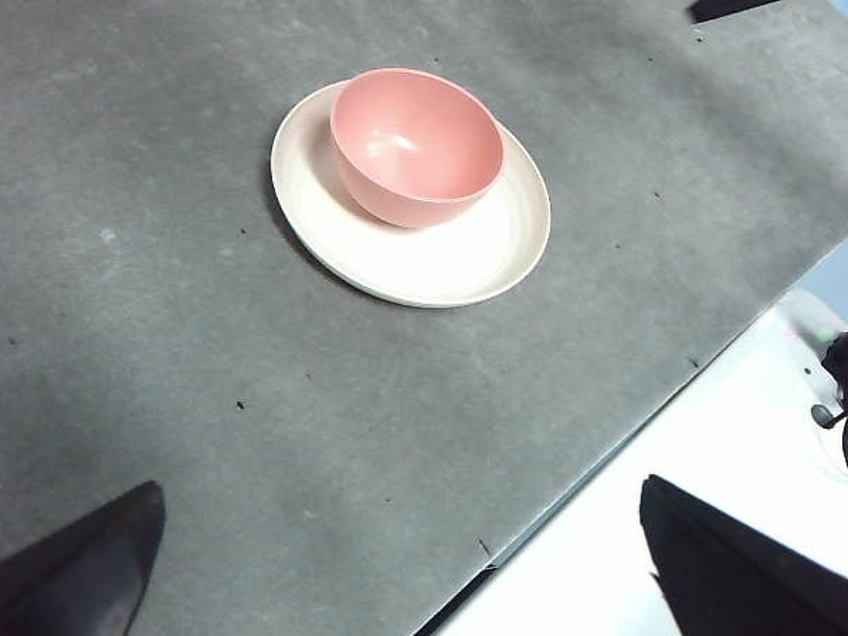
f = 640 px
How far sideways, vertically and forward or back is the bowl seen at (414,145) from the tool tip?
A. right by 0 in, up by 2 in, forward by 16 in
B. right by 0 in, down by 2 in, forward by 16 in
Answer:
A. right by 0 in, up by 2 in, forward by 16 in
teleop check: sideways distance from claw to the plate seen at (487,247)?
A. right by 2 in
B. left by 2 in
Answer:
A. right by 2 in
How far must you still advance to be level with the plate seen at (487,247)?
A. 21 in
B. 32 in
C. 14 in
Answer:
C. 14 in
